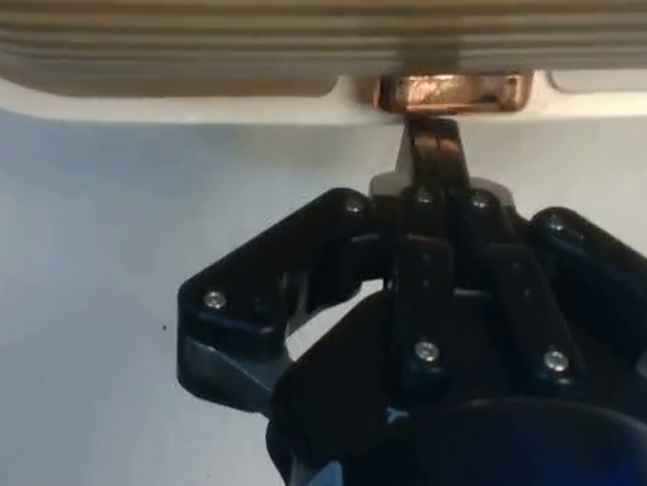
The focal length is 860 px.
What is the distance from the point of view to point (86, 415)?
43.6 cm

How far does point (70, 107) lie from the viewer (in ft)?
0.824

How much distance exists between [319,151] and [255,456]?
16.3 centimetres

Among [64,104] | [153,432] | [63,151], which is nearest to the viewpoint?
[64,104]

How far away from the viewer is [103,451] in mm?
442

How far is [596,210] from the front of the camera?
16.47 inches

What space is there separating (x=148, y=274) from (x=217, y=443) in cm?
9.7

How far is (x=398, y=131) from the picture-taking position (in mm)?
402

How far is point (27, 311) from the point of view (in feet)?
1.374

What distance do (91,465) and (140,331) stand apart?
8.0 cm

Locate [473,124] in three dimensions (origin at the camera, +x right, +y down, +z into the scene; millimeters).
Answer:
(69, -54, 406)

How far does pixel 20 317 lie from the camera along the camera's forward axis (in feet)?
1.377

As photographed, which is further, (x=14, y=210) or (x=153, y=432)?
(x=153, y=432)

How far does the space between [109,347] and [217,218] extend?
8.6 centimetres

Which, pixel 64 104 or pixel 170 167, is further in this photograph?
pixel 170 167

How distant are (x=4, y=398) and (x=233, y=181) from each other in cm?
16.1

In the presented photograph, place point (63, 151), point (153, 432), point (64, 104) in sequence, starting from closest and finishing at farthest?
point (64, 104) → point (63, 151) → point (153, 432)

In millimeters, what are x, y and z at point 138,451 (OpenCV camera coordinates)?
(-96, 108, 443)

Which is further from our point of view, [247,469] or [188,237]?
[247,469]

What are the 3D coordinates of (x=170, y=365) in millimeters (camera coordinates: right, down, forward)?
(-77, 62, 431)

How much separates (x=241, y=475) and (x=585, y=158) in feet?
0.765

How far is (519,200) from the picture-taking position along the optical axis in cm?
41.5

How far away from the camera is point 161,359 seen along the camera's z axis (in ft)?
1.408
